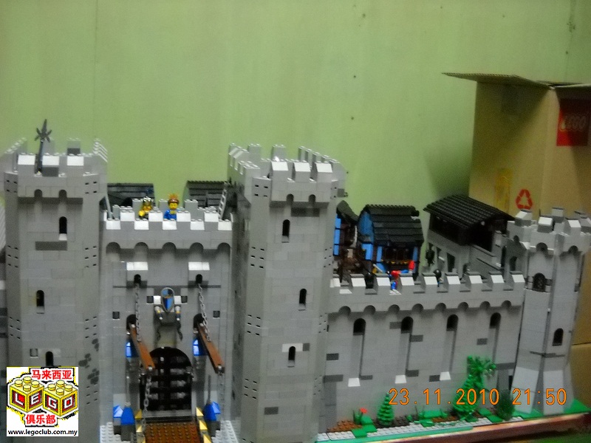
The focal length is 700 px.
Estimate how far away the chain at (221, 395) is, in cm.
78.0
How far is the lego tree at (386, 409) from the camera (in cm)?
88.4
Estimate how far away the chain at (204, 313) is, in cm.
82.7
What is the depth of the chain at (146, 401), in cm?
76.3
